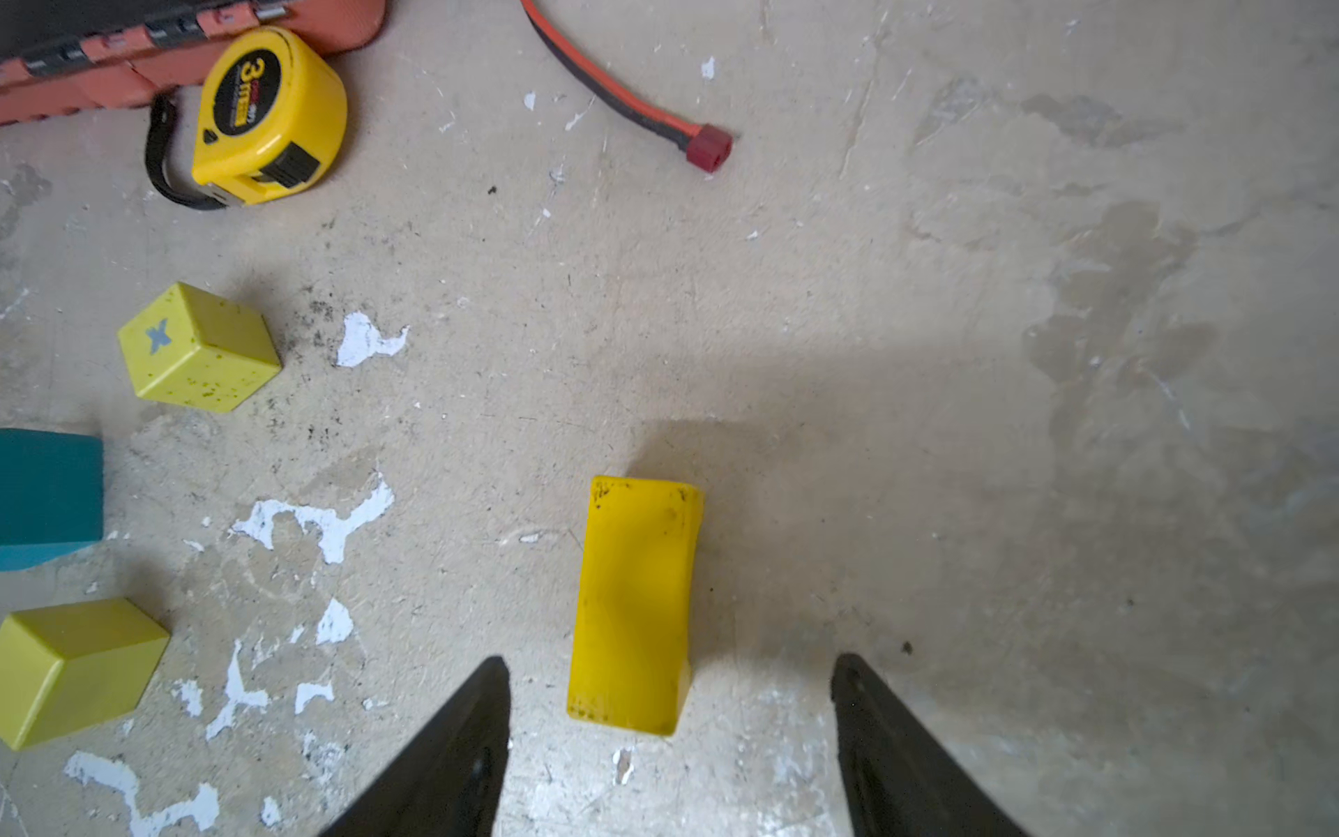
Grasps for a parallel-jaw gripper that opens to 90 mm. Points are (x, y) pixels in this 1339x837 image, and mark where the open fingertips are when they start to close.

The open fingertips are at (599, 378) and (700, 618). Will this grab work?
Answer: No

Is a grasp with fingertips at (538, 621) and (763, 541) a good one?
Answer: Yes

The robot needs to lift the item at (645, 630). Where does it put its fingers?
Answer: [[567, 573], [735, 602]]

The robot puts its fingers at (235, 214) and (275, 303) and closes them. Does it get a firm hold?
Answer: No

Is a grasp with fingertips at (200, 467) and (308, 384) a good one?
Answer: No

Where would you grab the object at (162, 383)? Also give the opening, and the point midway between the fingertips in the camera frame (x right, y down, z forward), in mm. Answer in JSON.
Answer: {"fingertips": [[175, 436], [261, 269]], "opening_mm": 69, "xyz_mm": [-178, -24, 186]}

